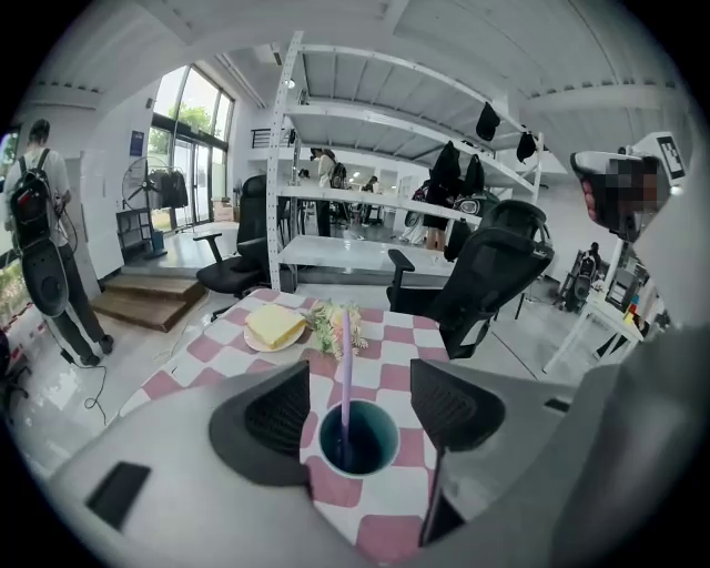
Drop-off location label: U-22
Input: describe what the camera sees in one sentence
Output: A fisheye gripper view of a table with a pink and white checked cloth, holding a cup with a purple stick-like object in it, a plate of bread and some flowers, with office chairs, white shelving and people in the room behind.
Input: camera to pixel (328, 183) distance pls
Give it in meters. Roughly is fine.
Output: 2.0 meters.
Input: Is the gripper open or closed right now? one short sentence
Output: The gripper is open.
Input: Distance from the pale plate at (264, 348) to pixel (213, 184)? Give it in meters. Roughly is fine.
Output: 6.0 meters.
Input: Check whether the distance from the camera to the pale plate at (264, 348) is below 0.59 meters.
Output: Yes.
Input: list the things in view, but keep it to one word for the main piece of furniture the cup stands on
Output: Table
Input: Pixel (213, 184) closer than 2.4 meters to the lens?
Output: No.
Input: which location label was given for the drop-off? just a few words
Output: Label U-22
